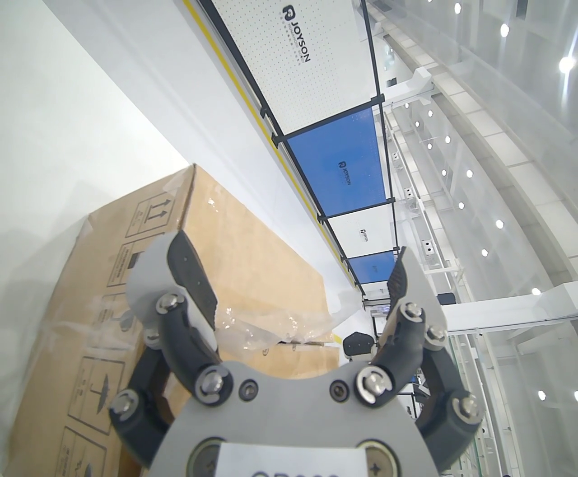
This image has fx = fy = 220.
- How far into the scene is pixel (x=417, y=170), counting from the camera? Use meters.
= 6.33
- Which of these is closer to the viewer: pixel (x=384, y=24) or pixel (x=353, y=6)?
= pixel (x=353, y=6)
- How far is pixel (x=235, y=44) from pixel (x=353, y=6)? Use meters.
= 0.95
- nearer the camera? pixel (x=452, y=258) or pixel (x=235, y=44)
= pixel (x=235, y=44)
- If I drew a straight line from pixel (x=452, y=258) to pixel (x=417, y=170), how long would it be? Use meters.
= 2.70
